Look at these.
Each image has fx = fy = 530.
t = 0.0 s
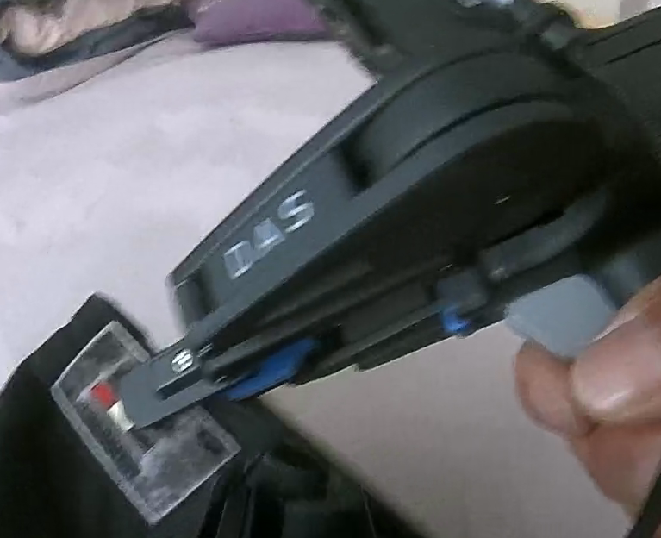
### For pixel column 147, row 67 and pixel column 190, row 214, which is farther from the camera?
Pixel column 147, row 67

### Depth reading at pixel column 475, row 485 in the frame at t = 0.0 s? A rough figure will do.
Approx. 25 centimeters

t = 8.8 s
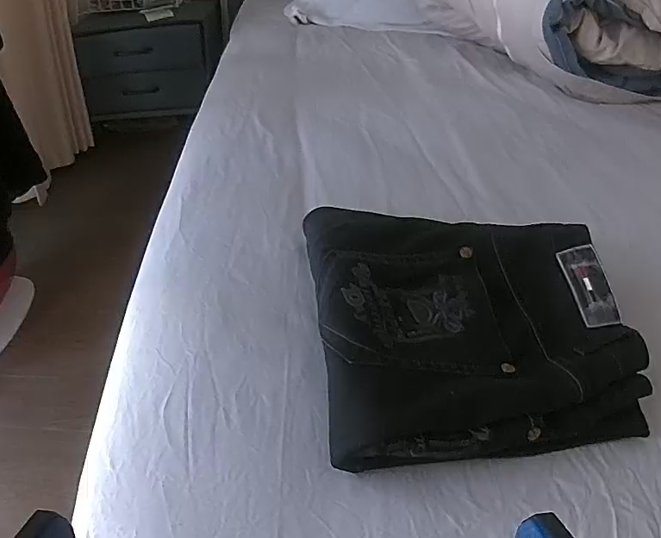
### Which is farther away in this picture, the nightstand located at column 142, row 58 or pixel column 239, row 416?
The nightstand located at column 142, row 58

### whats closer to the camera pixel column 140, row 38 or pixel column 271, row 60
Pixel column 271, row 60

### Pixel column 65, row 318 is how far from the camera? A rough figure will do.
Approx. 123 centimeters

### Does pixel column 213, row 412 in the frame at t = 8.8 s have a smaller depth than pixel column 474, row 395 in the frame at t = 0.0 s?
No

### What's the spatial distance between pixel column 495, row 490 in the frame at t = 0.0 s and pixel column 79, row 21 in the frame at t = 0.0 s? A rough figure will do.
Approx. 119 centimeters

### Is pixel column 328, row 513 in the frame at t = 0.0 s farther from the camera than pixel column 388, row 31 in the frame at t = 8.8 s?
No

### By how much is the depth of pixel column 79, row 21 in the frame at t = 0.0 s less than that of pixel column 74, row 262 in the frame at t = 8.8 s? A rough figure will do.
39 centimeters

